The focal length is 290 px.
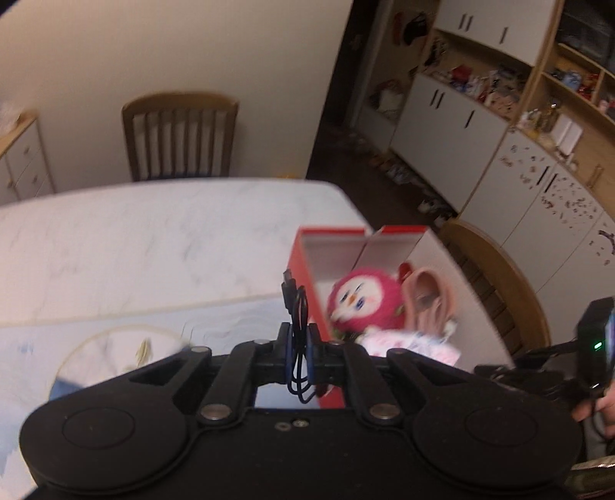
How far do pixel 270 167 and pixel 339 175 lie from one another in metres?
1.004

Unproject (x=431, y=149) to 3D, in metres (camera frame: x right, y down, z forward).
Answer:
(1.025, -0.892, 2.016)

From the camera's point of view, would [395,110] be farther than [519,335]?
Yes

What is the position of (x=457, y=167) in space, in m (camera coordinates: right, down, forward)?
(1.135, -0.690, 1.817)

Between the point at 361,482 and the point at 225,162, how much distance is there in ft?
3.898

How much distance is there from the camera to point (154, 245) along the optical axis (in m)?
0.411

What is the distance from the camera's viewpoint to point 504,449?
1.52 inches

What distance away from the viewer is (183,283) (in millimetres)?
379

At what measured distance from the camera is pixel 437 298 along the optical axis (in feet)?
1.127

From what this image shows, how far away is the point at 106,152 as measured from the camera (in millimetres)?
948

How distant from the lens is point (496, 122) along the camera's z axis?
4.613 ft

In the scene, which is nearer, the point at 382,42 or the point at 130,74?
the point at 130,74

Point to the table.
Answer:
(134, 246)

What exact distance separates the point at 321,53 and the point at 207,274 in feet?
3.567

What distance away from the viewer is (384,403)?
0.206 ft

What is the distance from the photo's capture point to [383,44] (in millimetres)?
2228

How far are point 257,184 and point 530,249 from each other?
1.693 metres

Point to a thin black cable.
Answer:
(295, 307)

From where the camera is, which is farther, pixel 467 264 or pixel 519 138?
pixel 519 138
